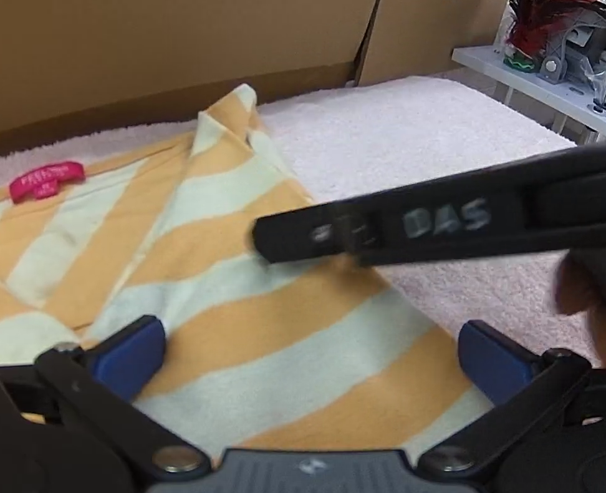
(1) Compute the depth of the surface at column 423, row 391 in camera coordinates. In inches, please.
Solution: ~5.9 inches
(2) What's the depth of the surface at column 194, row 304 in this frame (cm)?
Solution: ~15.8 centimetres
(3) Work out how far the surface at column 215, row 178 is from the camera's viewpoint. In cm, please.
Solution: ~22.2 centimetres
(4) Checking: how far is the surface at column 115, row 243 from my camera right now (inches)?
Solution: ~7.5 inches
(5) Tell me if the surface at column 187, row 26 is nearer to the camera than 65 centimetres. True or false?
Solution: True
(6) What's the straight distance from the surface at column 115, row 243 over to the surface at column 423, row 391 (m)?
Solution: ~0.138 metres
